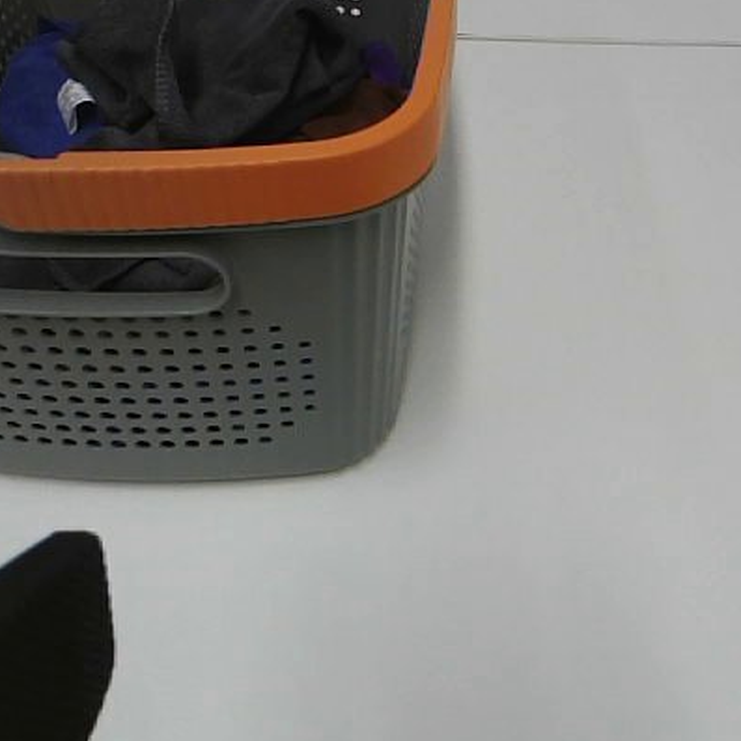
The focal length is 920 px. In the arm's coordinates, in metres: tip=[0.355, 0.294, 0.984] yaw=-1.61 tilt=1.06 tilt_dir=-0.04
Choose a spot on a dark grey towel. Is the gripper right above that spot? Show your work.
Dark grey towel: at (228, 64)
Spot straight below the gripper: below the image
Error right in the image ≈ -0.101 m
Error up in the image ≈ 0.359 m
Image right, in the arm's axes = (cos(yaw), sin(yaw)) = (cos(-1.61), sin(-1.61)) = (-0.039, -0.999)
Image up, in the arm's axes = (-sin(yaw), cos(yaw)) = (0.999, -0.039)
Move = error right × image right + error up × image up = -0.101 × (-0.039, -0.999) + 0.359 × (0.999, -0.039) = (0.363, 0.087) m
Target = tip + move = (0.355, 0.294) + (0.363, 0.087) = (0.718, 0.381) m
Distance to move = √(0.363² + 0.087²) = 0.373 m
Lined up (within 0.02 m)? 0.373 ≥ 0.02, so no
